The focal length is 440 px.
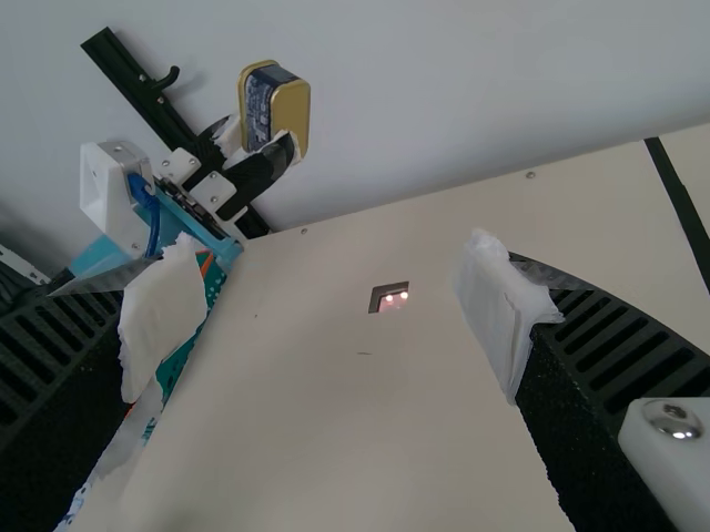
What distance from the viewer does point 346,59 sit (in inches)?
26.96

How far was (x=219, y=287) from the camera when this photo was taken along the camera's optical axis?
890 mm

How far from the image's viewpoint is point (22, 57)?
2.568 ft

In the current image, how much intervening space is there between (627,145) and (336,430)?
582 mm

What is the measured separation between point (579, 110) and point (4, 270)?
1361mm

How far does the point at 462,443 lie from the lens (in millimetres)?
473

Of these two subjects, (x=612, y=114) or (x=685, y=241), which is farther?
(x=612, y=114)

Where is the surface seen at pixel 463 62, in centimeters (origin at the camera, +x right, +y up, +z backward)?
(16.2, 30.7, -65.4)

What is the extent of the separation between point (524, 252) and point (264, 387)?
0.43 meters

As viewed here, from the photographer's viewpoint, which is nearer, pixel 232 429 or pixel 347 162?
pixel 232 429

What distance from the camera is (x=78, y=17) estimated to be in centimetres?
70.9

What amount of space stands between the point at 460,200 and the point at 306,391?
395 millimetres

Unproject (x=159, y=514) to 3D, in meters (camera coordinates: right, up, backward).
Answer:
(-0.272, -0.344, -0.594)

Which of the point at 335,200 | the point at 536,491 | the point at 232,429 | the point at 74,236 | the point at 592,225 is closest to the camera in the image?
the point at 536,491

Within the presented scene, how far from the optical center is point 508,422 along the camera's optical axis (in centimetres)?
46.4

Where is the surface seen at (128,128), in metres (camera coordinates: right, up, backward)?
(-0.455, 0.275, -0.862)

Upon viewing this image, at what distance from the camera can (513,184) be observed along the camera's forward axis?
0.70 m

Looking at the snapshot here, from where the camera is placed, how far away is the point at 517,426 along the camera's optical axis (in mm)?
458

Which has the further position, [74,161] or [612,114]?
[74,161]

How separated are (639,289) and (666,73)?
1.127 feet

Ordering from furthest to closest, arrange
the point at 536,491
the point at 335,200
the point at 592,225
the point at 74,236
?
the point at 74,236 → the point at 335,200 → the point at 592,225 → the point at 536,491

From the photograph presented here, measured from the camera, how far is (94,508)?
0.65 m

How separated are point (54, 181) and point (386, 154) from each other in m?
0.81
